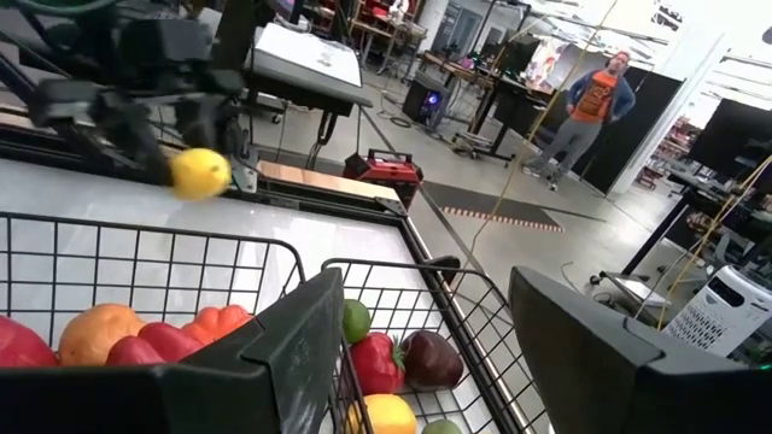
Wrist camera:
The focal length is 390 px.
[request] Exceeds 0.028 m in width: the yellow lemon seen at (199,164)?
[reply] Yes.
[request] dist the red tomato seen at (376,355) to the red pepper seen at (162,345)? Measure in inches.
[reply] 8.0 in.
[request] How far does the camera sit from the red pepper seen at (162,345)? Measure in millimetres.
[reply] 294 mm.
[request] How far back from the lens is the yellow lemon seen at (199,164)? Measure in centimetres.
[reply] 37.4 cm.
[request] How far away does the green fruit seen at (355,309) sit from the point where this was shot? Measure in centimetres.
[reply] 43.7 cm.
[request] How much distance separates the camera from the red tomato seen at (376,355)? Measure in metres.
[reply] 0.413 m.
